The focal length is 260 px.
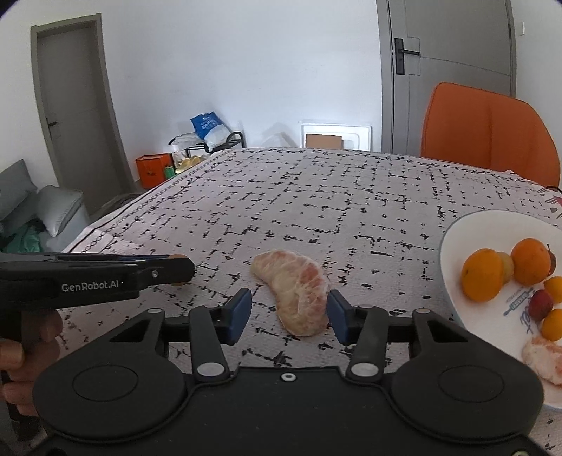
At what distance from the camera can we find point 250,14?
1314mm

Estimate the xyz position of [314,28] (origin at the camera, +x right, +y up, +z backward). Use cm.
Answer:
(16.2, 126.1, -126.8)

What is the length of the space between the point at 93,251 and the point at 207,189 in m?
0.192

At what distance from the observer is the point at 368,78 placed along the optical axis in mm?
1346

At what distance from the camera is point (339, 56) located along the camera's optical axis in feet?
4.360

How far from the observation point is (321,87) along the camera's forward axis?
1492 mm

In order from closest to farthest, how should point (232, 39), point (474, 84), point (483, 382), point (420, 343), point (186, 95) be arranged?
point (483, 382) → point (420, 343) → point (474, 84) → point (232, 39) → point (186, 95)

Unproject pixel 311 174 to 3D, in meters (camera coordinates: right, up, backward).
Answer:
(0.033, 0.085, -0.384)

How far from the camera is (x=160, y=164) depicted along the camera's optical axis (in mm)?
2136

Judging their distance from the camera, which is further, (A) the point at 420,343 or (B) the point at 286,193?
(B) the point at 286,193

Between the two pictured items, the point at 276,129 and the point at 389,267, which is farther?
the point at 276,129

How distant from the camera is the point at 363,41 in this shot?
121.9 cm

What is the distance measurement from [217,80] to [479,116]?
70.00 inches

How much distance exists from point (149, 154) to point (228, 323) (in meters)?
2.705

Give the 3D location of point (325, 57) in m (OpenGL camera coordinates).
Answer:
(0.230, 1.087, -1.362)

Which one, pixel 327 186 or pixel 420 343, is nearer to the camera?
pixel 420 343

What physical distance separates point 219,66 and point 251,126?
0.548 metres

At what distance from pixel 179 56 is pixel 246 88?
70.8cm

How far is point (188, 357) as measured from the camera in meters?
0.151

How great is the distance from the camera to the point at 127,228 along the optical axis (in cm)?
30.4

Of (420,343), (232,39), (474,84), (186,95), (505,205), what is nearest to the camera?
(420,343)

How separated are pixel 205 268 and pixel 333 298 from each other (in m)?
0.151

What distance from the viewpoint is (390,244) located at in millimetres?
231
